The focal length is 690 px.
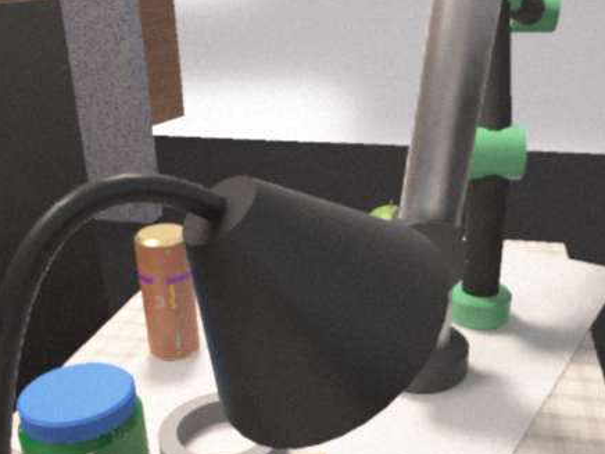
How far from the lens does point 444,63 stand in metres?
0.557

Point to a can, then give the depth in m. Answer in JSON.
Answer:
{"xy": [167, 293], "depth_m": 0.691}

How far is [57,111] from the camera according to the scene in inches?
42.03

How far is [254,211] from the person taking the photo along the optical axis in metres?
0.292

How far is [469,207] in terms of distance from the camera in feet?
2.416

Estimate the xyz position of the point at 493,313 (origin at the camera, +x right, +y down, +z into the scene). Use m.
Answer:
(0.211, 0.095, 0.747)

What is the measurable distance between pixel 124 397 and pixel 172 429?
16.7cm

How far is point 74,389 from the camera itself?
431 millimetres

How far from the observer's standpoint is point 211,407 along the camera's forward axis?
0.610 meters

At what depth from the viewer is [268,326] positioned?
0.295 m

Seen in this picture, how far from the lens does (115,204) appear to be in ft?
0.910

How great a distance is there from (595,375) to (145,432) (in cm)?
45.7

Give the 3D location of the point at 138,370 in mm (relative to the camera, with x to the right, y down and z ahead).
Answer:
(-165, 145, 708)
